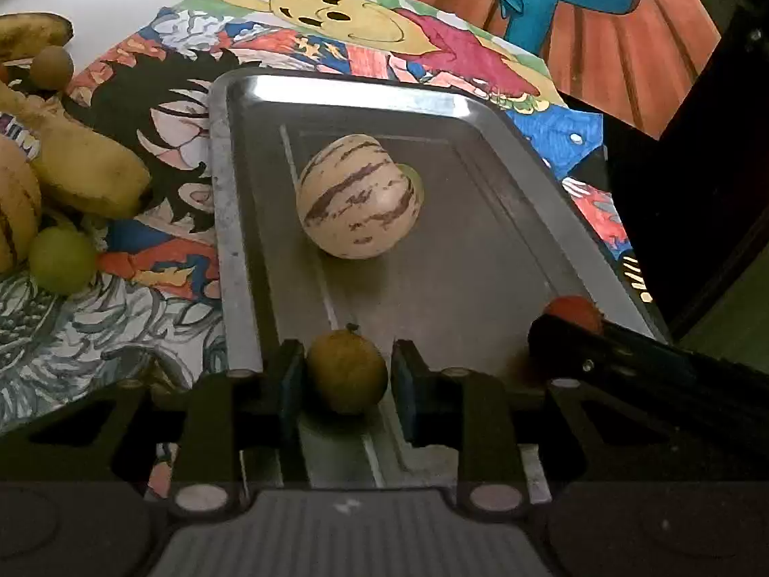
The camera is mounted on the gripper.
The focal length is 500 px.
Prompt: With pixel rows counted downward from the top edge, which has the larger row number, the striped melon or the small brown fruit near (348, 371)?
Response: The small brown fruit.

Prompt: Which is safer from a crop that removes the top part of the photo, the small brown fruit near (348, 371) or the striped melon?
Response: The small brown fruit.

